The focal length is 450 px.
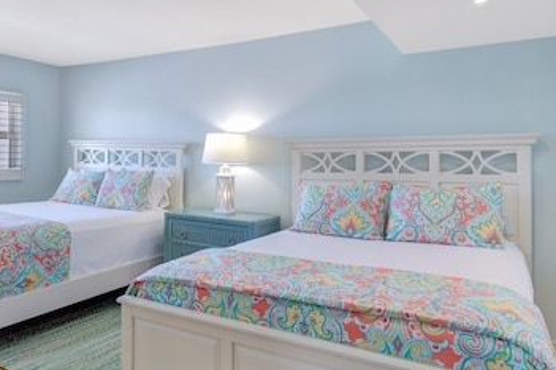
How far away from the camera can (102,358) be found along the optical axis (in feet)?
9.05

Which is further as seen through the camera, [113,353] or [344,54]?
[344,54]

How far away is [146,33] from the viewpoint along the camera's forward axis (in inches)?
151

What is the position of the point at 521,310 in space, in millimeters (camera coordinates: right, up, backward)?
(791, -416, -1731)

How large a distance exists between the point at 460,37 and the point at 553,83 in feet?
2.17

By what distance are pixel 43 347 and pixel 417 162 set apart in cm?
295

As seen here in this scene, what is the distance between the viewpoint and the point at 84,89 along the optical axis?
5.09 meters

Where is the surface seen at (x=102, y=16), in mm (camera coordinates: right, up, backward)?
(-1367, 1318, -3296)

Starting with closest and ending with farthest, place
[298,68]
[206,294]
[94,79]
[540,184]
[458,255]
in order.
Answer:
1. [206,294]
2. [458,255]
3. [540,184]
4. [298,68]
5. [94,79]

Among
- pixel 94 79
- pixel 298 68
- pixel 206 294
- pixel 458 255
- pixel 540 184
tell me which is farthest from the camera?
pixel 94 79

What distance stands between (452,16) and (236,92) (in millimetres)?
2038

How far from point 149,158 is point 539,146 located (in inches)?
131

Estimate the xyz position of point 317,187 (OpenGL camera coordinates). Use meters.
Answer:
(0.27, -0.01, -3.48)

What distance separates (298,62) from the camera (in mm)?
3998

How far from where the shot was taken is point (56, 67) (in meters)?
5.19

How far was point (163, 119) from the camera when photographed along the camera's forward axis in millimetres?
4619

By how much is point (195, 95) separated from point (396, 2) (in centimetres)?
246

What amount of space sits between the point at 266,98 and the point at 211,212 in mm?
1148

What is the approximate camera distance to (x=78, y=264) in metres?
3.27

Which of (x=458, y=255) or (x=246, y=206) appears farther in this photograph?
(x=246, y=206)

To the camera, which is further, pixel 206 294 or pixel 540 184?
pixel 540 184

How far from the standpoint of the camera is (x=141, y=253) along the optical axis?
12.9 ft

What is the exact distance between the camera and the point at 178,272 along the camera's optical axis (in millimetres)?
2013
